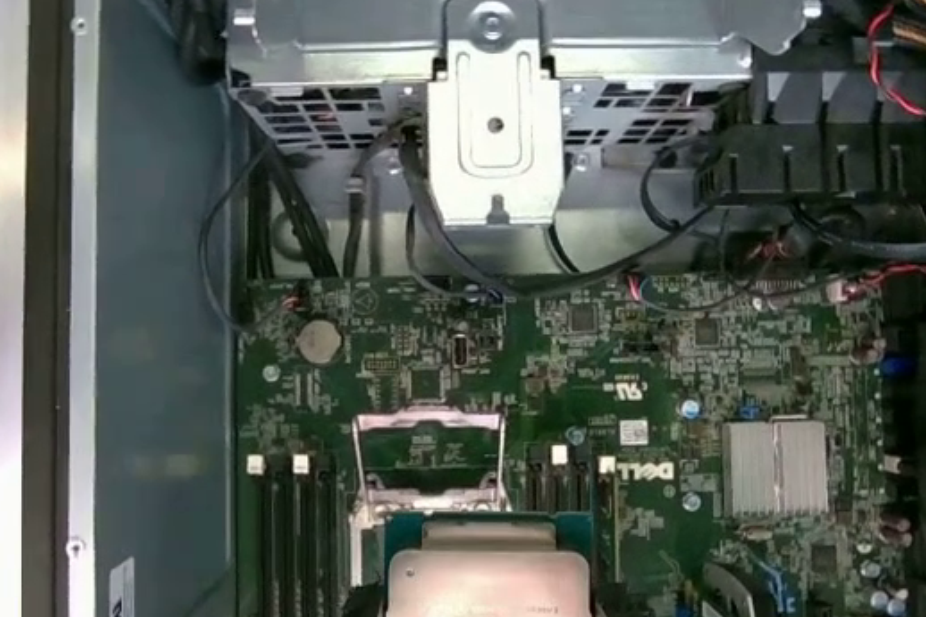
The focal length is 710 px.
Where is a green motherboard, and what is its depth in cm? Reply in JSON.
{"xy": [714, 437], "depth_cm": 32.9}
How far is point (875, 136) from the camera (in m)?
0.262
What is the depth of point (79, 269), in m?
0.185
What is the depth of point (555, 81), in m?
0.255
